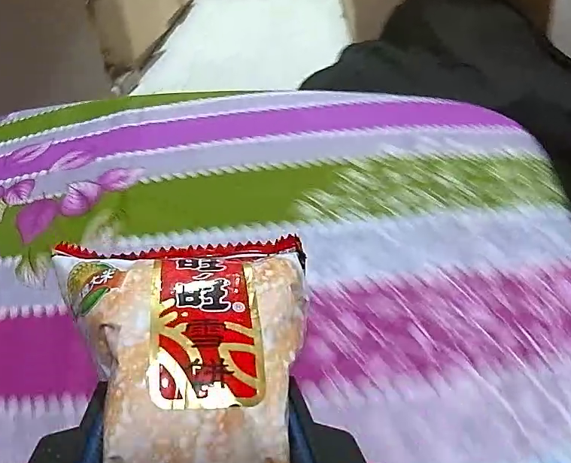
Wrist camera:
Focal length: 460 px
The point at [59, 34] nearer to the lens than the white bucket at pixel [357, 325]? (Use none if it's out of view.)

none

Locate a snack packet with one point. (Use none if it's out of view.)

[193, 380]

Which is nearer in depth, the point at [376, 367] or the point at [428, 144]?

point at [376, 367]

